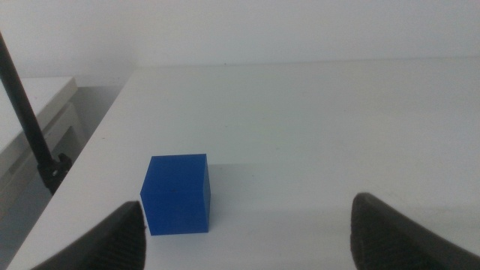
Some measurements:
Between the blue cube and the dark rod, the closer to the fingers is the blue cube.
